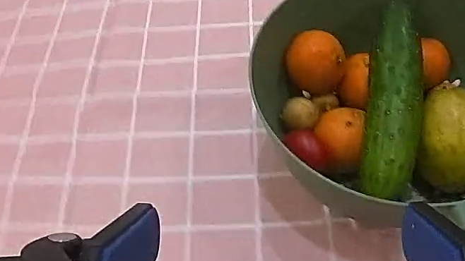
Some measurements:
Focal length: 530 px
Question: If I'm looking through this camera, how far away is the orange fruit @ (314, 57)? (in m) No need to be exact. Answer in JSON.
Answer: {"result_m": 0.36}

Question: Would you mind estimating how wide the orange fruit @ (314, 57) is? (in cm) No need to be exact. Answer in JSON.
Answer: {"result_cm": 4}

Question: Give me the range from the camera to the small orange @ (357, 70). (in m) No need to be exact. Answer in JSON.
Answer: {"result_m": 0.38}

